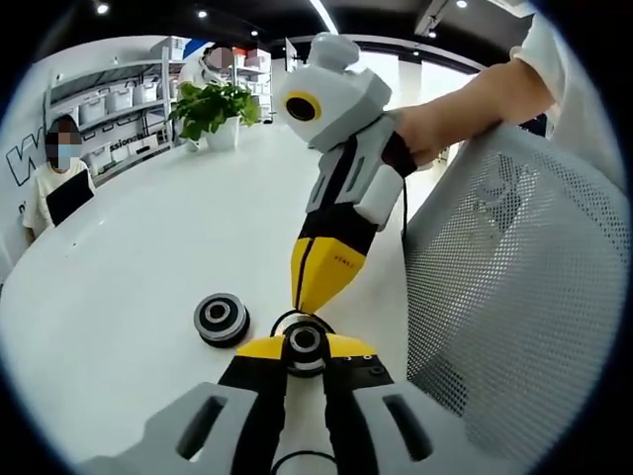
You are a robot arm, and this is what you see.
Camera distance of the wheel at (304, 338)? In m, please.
around 0.125 metres
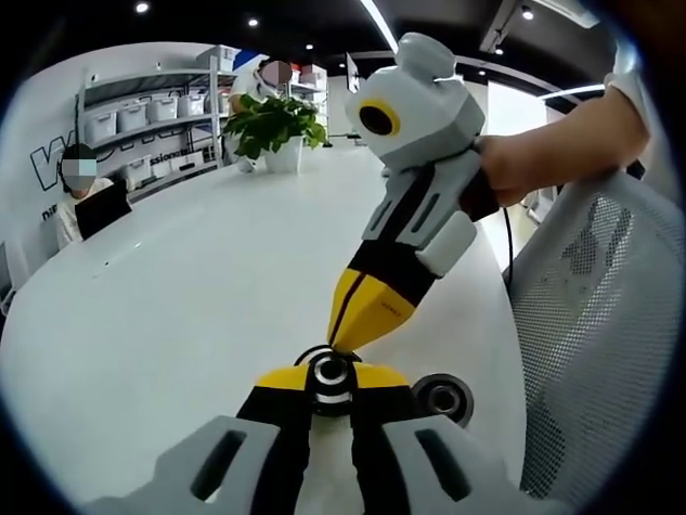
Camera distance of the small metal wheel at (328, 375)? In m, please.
around 0.124 metres
